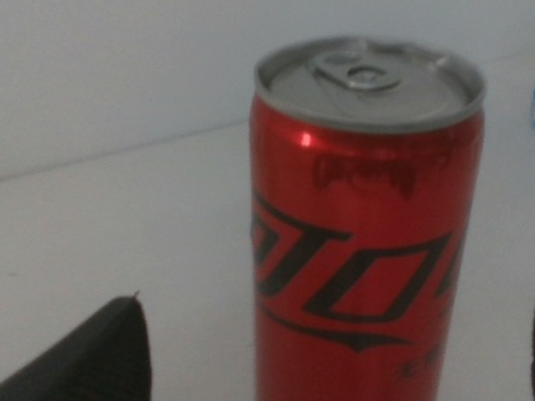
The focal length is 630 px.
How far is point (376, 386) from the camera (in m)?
0.183
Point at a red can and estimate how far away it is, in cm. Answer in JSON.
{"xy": [360, 247], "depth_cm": 16.3}
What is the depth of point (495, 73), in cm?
58.9
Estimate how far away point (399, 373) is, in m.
0.184
